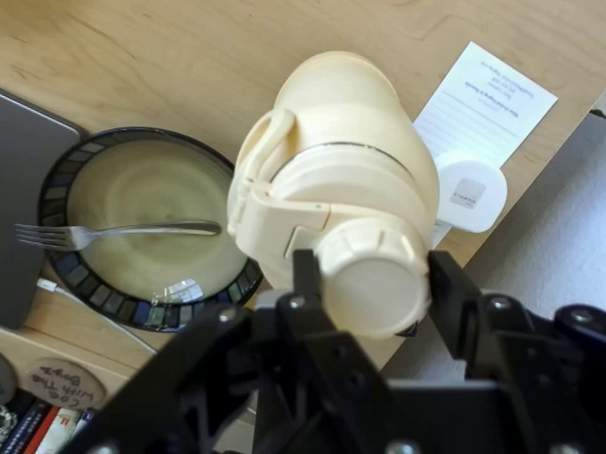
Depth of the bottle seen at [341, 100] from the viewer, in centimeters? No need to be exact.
21
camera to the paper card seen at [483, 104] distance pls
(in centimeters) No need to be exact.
41
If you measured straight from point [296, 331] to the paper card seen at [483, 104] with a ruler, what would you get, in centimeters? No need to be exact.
36
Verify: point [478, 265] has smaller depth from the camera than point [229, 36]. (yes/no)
no
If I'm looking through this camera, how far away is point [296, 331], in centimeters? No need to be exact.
11
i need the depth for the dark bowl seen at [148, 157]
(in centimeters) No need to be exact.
41
